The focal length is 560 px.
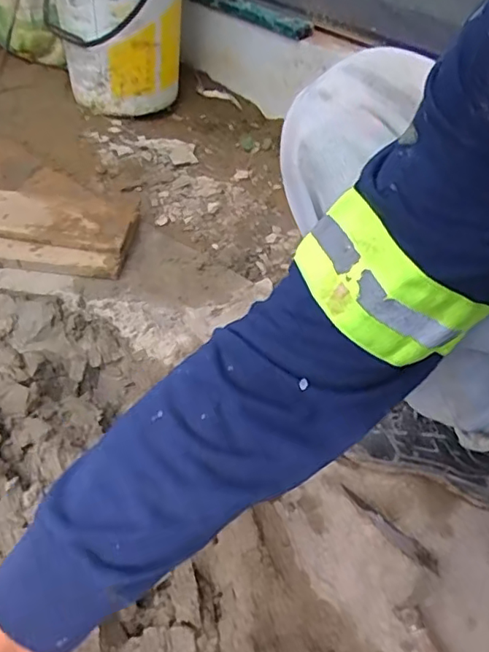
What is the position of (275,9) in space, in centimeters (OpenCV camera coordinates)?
(6.6, -68.2, 119.3)

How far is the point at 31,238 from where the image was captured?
2.865 ft

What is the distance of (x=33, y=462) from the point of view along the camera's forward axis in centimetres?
53.0

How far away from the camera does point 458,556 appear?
2.081 ft

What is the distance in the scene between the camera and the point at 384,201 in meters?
0.274

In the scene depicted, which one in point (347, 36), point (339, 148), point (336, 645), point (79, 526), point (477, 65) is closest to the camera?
point (477, 65)

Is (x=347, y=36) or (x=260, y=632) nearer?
(x=260, y=632)

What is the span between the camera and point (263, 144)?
3.989 feet

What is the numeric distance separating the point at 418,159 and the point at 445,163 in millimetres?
15

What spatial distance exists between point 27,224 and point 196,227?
0.291m

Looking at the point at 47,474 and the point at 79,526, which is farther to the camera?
the point at 47,474

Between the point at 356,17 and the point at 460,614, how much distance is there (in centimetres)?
108.7

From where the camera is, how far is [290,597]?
1.767 ft

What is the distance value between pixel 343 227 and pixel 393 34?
3.455 ft

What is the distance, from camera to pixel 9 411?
1.915ft

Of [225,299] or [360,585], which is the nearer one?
[360,585]

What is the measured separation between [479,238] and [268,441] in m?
0.154

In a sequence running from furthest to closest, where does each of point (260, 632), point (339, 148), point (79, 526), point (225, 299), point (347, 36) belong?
point (347, 36) > point (225, 299) > point (260, 632) > point (339, 148) > point (79, 526)

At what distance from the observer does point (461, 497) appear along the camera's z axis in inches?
26.27

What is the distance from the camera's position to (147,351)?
2.400ft

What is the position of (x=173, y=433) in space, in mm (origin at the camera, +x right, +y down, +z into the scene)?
(-40, 60, 310)

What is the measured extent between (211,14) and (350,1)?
0.992 feet

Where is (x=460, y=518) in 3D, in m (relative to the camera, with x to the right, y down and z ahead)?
(0.246, 0.221, 0.656)
